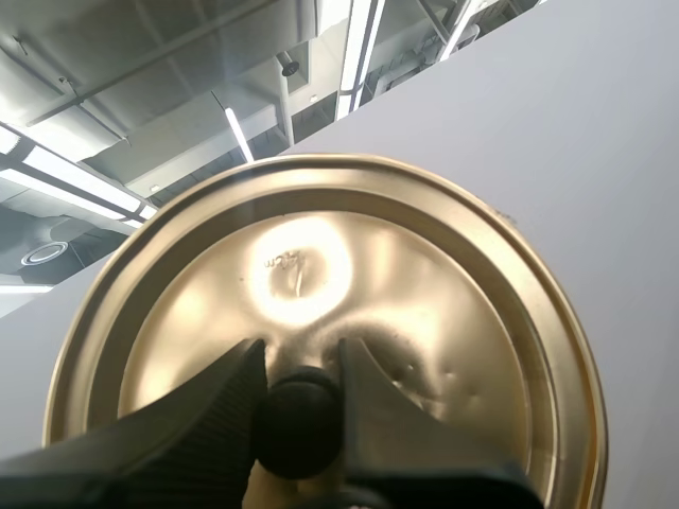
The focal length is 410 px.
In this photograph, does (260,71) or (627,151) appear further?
(260,71)

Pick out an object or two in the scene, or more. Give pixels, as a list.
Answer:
- lid (319, 277)

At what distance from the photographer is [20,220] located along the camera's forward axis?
2.10 m

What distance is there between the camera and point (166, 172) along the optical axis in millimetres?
2340

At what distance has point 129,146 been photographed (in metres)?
1.97

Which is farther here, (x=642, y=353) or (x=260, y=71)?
(x=260, y=71)

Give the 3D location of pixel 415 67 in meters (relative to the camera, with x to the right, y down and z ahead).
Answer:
(0.423, -1.133, 2.519)

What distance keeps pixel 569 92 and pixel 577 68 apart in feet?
0.11

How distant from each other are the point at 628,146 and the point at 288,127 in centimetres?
221.3

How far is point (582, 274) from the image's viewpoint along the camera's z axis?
0.46 m

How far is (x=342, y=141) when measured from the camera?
443 mm

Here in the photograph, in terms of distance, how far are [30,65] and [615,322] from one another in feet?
5.74

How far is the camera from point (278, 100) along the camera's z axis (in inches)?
86.44

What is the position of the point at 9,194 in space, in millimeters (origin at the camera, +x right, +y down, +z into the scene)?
(-1506, -255, 1823)

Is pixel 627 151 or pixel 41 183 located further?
pixel 41 183

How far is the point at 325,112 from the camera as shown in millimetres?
2565

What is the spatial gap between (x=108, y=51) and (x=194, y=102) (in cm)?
48.2

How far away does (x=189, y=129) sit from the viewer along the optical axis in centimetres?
205.9
